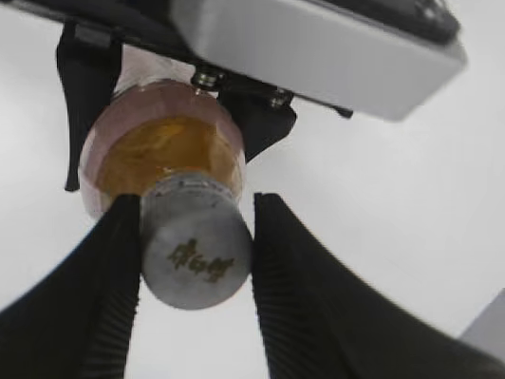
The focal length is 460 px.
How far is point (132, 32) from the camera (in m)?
0.163
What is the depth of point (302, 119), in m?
0.368
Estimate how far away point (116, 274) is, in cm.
8.8
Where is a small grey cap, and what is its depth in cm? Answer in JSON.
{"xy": [196, 234], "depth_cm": 10.9}
